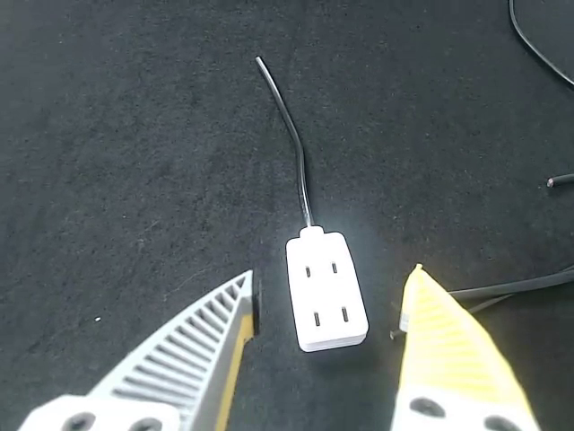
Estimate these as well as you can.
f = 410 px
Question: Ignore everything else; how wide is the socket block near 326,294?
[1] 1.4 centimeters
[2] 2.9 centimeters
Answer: 2

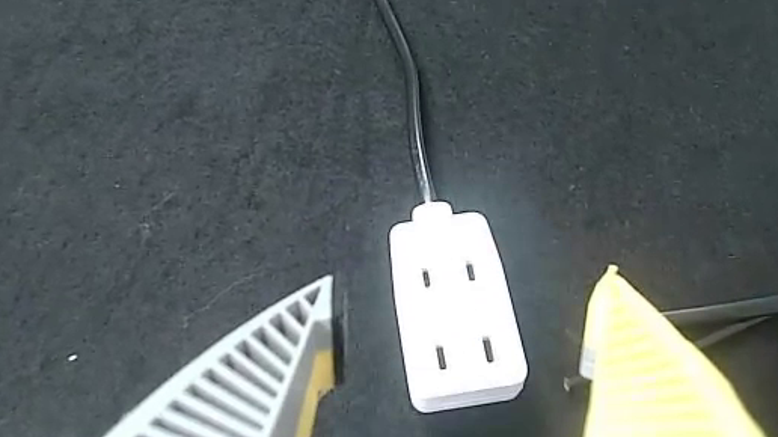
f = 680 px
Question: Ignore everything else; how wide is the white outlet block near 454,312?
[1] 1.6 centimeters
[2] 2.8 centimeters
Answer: 2

